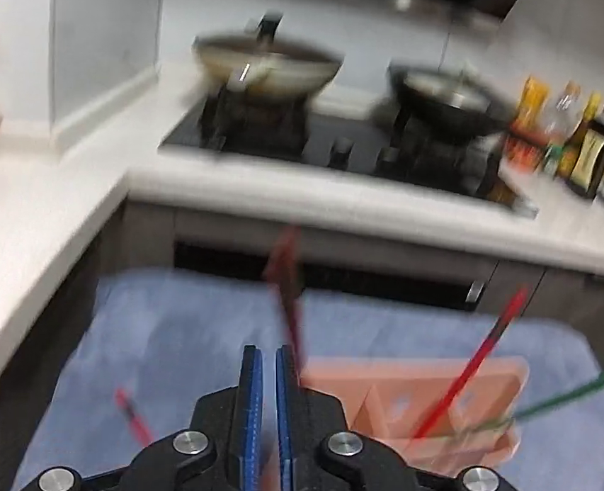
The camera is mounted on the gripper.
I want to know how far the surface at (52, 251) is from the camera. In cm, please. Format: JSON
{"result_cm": 45.1}
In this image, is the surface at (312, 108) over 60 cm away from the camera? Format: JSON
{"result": true}
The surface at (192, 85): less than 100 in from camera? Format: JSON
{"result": true}
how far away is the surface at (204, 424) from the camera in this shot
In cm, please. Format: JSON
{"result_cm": 8.5}
